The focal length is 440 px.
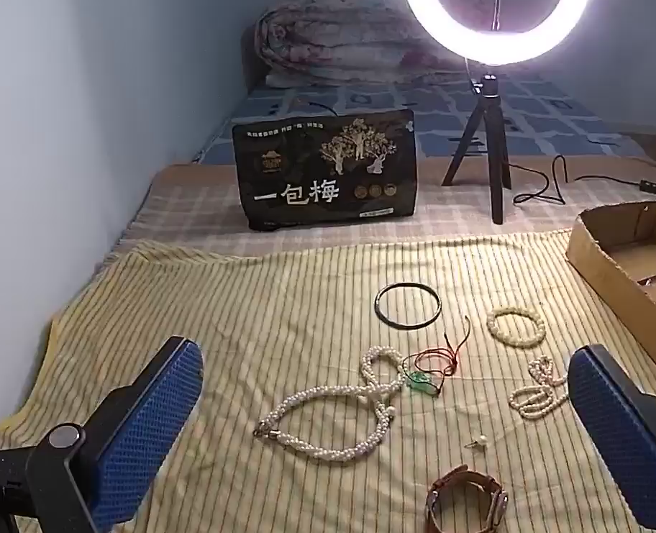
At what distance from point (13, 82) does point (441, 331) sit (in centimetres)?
51.6

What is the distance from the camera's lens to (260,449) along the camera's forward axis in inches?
13.22

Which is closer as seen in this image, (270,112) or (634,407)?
(634,407)

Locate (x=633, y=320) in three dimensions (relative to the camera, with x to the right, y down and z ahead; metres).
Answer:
(0.305, 0.063, 0.370)

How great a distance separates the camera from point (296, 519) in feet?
0.943

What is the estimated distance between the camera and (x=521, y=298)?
1.480 ft

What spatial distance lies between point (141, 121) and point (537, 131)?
83.2 centimetres

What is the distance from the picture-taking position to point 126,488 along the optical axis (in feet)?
0.250

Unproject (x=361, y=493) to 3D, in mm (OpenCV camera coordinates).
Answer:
(20, 171, 301)

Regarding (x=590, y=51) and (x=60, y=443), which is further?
(x=590, y=51)

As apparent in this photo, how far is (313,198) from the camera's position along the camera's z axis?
579mm

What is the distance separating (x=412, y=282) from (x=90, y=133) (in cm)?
45.8

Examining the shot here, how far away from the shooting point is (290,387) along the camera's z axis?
0.385 meters

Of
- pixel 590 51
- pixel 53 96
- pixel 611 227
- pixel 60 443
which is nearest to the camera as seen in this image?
pixel 60 443

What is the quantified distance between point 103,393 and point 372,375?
25.8cm

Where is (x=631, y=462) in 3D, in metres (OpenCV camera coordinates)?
(0.060, 0.043, 0.069)

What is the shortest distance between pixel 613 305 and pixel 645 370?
8.8cm

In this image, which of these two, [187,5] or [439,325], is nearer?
[439,325]

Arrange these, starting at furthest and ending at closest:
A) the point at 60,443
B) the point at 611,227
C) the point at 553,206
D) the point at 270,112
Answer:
the point at 270,112 > the point at 553,206 > the point at 611,227 > the point at 60,443

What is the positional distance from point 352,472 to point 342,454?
17mm

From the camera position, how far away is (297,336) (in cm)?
43.7

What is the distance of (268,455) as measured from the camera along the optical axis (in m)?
0.332

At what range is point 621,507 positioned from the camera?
0.247 meters
